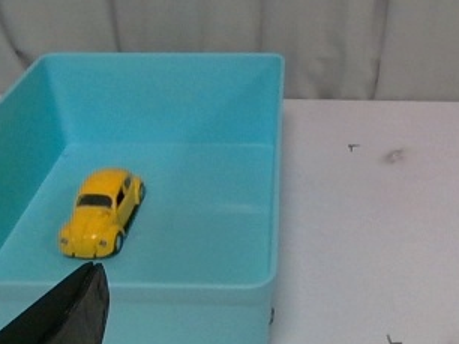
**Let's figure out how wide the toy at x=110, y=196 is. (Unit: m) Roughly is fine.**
0.04

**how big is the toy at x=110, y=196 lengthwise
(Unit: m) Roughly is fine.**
0.08

